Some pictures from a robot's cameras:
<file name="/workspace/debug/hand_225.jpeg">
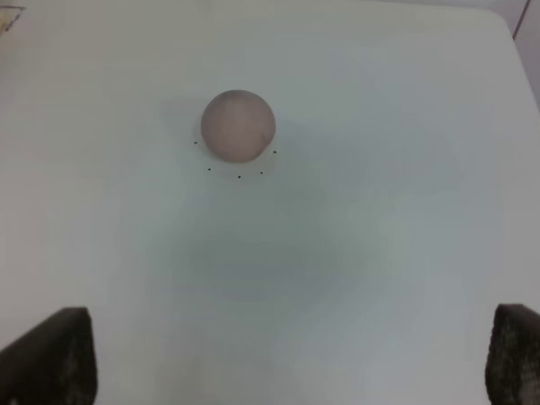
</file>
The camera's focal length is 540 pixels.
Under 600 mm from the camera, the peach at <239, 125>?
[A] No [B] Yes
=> B
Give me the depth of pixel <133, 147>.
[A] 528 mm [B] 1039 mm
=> A
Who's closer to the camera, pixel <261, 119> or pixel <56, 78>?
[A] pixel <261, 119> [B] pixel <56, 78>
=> A
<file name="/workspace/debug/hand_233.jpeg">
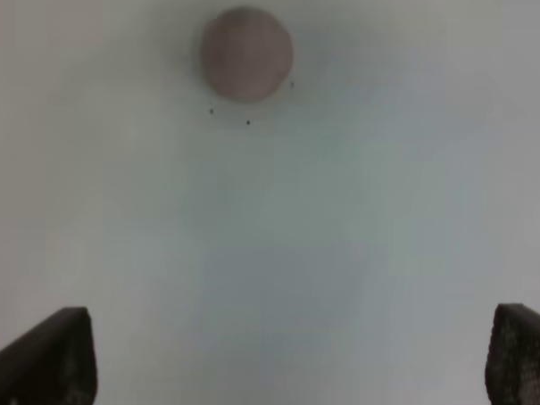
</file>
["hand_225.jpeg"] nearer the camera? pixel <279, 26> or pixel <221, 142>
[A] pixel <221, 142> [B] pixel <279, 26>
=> A
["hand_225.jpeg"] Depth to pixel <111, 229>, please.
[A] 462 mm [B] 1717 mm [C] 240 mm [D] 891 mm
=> A
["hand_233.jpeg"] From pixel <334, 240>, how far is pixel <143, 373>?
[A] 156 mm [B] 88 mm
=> A
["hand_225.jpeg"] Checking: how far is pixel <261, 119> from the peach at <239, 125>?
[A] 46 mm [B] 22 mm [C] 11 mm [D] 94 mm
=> B
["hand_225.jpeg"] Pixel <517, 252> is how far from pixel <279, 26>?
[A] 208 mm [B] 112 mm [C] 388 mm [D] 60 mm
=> C
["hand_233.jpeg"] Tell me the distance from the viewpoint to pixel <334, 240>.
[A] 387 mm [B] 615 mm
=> A
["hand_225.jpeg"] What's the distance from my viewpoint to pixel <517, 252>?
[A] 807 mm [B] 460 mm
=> B
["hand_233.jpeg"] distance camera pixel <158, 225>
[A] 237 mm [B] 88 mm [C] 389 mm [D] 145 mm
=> C
